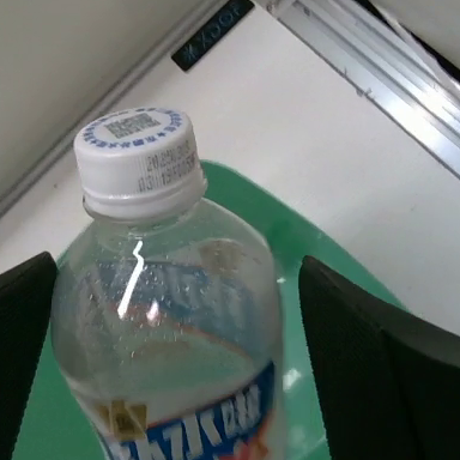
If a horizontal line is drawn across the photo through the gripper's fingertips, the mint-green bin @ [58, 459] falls below it.
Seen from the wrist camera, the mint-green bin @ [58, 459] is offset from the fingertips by 75 mm left.
